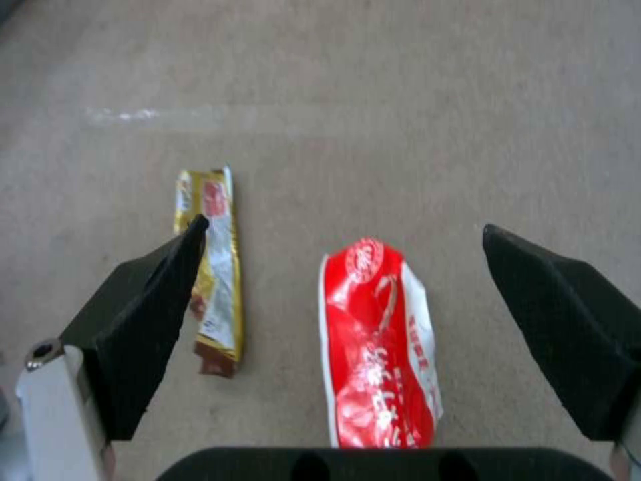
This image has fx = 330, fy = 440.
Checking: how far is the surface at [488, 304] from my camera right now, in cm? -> 29.5cm.
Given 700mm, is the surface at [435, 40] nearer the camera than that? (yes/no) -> Yes.
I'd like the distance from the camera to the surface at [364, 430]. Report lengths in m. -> 0.237m.
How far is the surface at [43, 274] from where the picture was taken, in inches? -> 16.0in.
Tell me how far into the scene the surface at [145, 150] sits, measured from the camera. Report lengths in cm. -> 47.6cm.
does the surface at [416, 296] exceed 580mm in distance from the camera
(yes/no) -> No.
